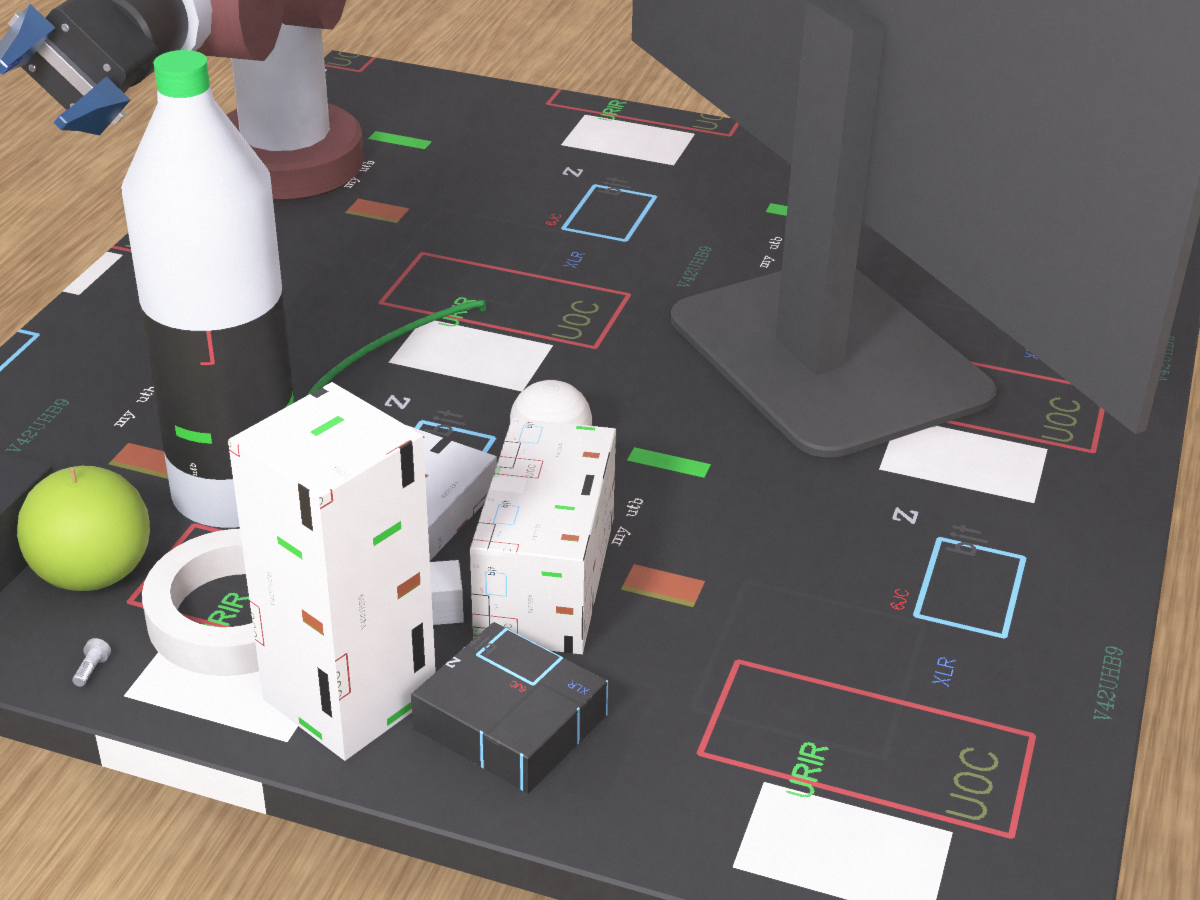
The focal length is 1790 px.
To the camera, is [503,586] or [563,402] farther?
[563,402]

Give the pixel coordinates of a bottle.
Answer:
(205, 285)

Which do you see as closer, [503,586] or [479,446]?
[503,586]

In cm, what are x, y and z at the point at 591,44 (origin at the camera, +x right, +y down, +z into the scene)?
(-1.7, -79.0, 348.1)

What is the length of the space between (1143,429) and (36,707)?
0.671m

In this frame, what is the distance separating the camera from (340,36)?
3490 millimetres

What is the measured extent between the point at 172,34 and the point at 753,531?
1.657 feet

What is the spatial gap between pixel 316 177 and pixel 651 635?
0.607 m

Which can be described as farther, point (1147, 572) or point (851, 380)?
point (851, 380)

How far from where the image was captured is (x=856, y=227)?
1251 mm

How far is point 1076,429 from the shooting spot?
1.284 m

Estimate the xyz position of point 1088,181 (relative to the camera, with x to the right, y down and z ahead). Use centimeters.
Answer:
(28.2, -15.5, 103.2)

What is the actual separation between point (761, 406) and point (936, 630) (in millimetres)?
245

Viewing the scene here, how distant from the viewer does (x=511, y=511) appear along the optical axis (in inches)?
42.42

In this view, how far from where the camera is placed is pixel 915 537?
1.184 metres

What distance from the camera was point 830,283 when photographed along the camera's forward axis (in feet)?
4.166

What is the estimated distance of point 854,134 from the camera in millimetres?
1202

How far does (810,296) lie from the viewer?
1291 mm

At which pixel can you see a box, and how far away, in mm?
[510, 706], 1012 mm
